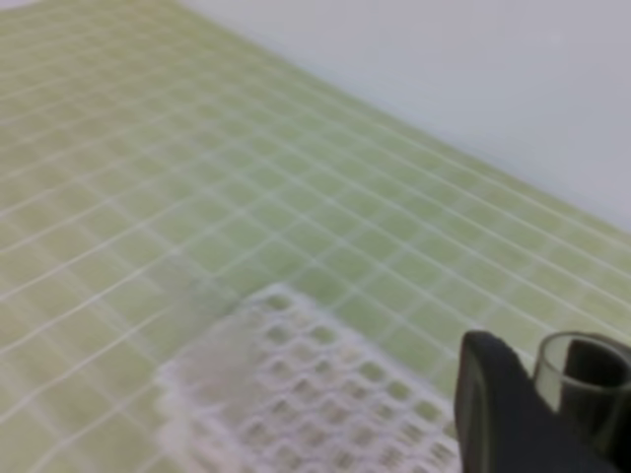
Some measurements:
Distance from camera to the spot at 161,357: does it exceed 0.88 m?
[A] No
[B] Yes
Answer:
A
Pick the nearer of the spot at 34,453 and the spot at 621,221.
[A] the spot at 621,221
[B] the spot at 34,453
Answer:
B
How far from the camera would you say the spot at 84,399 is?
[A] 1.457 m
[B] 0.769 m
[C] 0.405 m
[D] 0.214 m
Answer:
C
